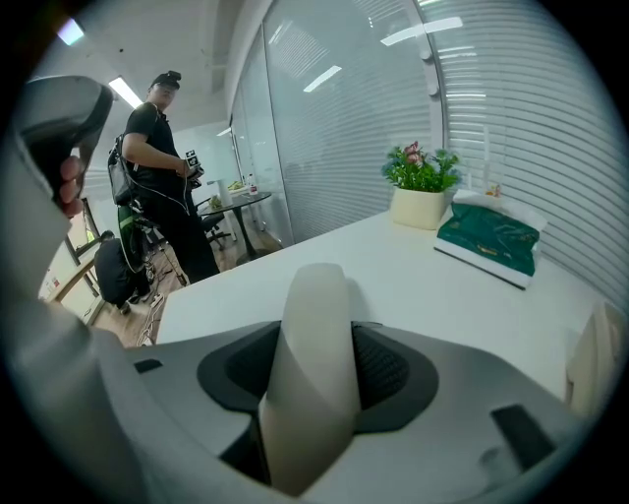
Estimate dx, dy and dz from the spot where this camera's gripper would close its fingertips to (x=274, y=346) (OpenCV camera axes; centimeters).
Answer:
(-2.2, 1.8, -1.3)

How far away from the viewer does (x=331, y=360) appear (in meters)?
0.083

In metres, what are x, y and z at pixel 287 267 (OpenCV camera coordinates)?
(-0.039, 0.027, 0.211)

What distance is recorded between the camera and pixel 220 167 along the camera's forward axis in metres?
2.996

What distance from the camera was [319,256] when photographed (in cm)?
22.8

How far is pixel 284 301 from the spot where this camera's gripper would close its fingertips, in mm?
56

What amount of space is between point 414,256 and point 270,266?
218 mm

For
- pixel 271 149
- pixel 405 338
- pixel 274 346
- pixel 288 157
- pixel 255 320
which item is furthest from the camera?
pixel 271 149

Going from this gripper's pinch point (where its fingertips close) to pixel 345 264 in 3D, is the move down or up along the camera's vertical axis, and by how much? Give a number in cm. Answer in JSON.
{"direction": "up", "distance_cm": 3.1}

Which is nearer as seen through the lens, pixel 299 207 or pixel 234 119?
pixel 299 207

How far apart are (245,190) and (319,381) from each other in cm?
249.9

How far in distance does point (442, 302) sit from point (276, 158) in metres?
1.334

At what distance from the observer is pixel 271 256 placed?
0.240m

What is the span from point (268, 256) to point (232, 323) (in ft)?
0.413

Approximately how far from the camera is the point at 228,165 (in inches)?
121.76

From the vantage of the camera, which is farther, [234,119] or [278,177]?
[234,119]

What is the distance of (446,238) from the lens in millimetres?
181

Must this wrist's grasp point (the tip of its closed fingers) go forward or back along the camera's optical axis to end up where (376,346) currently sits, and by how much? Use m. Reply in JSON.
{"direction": "back", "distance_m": 0.036}

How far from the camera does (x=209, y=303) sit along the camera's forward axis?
157 mm

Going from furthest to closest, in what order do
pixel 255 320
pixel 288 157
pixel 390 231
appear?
pixel 288 157 > pixel 390 231 > pixel 255 320

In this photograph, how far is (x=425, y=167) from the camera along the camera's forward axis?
0.231 meters

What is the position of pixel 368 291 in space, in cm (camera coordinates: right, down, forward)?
(5.9, 4.8, 15.6)

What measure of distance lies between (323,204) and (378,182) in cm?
38.2

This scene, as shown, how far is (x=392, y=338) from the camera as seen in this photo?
0.235ft

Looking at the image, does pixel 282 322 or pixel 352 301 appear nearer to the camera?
pixel 282 322

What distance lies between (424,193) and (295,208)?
1.002 metres

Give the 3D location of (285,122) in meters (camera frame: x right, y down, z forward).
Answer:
(-0.195, -0.843, 0.804)
